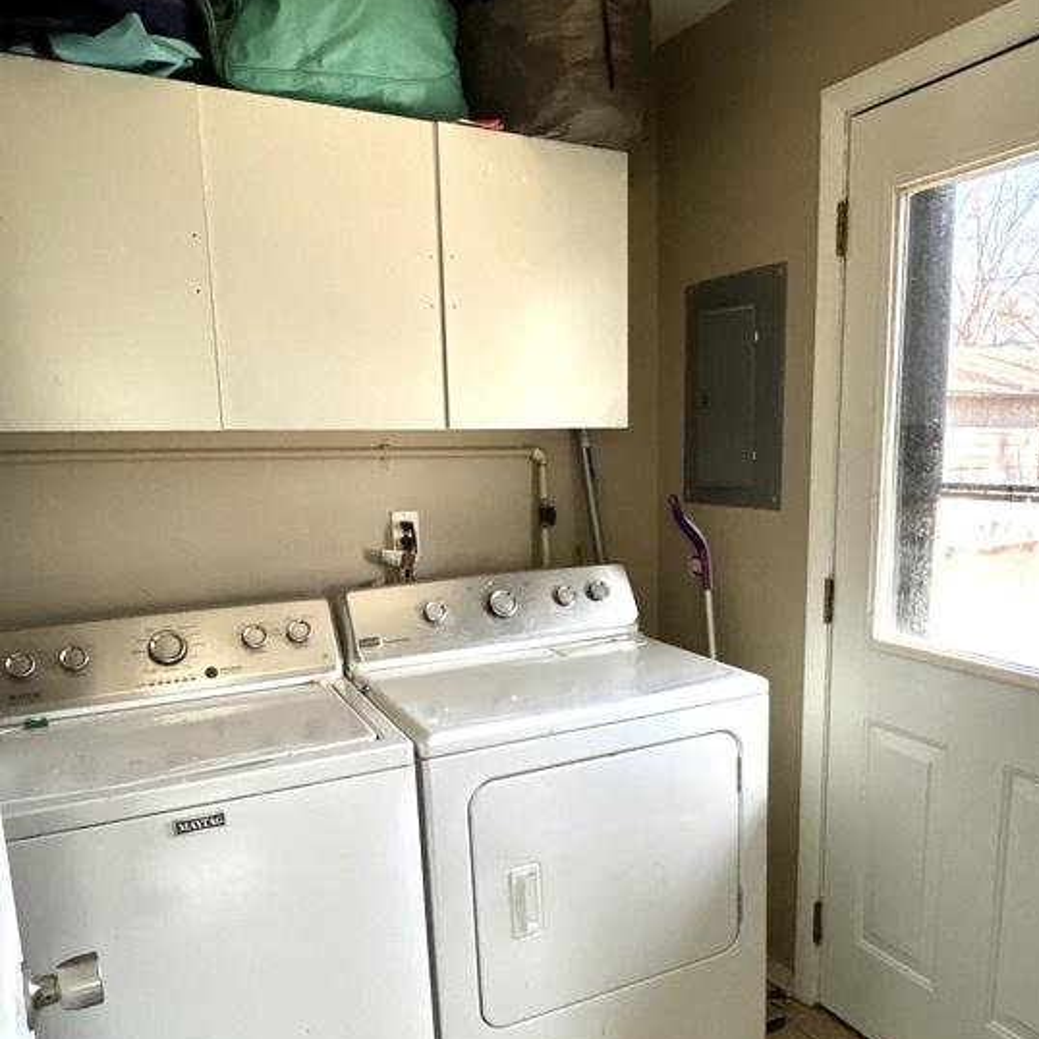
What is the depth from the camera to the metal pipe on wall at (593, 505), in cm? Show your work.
Opposite edges: (582, 431), (600, 563)
True size across the view ≈ 34.7 cm
Size in the image = sqrt((600 - 582)^2 + (563 - 431)^2) = 133 px
Focal length ≈ 930 px
Depth = focal length * true size / size in the image = 930 * 34.7 / 133 = 242.6 cm
